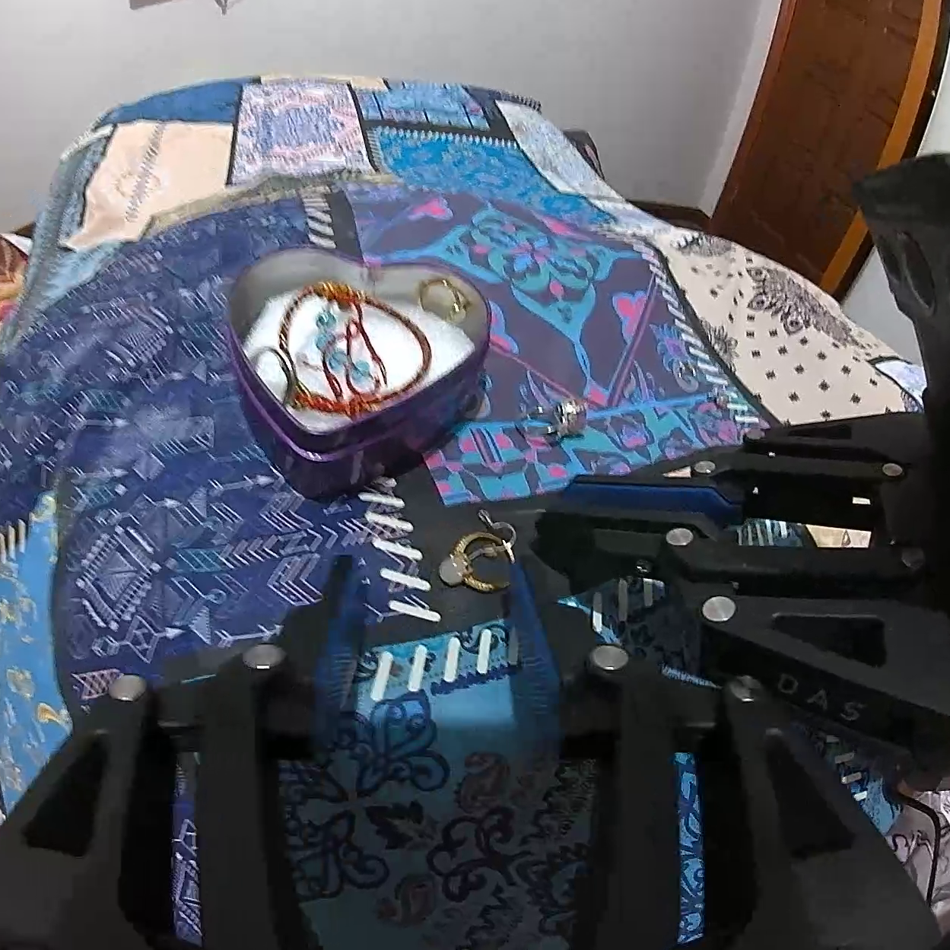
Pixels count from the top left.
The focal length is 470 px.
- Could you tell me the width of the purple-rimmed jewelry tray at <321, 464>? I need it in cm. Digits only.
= 8.5
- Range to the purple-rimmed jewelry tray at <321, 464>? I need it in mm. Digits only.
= 137
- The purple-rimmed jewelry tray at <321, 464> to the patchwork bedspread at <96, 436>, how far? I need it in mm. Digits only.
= 98
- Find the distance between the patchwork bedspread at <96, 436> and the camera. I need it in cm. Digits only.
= 14.5
